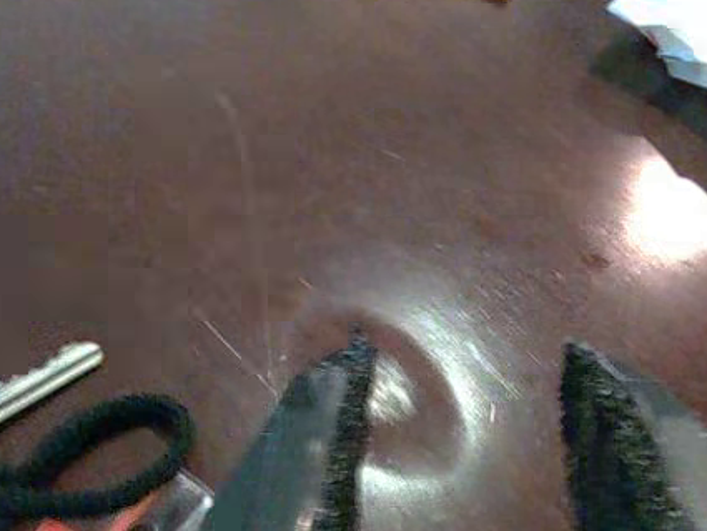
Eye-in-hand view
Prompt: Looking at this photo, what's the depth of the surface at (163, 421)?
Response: 18 centimeters

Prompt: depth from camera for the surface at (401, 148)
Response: 27 centimeters

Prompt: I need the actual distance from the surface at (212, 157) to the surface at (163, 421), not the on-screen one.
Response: 10 centimeters

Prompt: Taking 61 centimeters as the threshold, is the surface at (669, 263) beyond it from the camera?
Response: no

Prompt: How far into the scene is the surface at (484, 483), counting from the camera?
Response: 18 centimeters

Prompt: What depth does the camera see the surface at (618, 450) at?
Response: 8 centimeters

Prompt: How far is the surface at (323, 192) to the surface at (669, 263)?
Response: 13 centimeters

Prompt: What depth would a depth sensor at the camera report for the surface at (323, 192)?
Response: 24 centimeters

